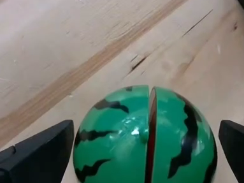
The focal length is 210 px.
Measure the sideways offset of the toy watermelon at (147,147) from the jaws. Reply in plain English. -> It comes to 0.5cm left.
